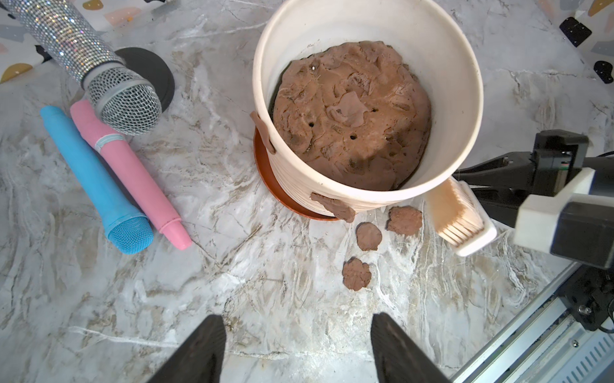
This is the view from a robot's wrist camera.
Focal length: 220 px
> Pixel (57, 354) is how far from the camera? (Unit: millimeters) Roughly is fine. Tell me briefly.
Roughly 269 millimetres.
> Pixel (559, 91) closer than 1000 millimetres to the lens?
Yes
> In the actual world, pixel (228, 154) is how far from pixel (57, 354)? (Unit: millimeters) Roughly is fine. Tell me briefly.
roughly 334 millimetres
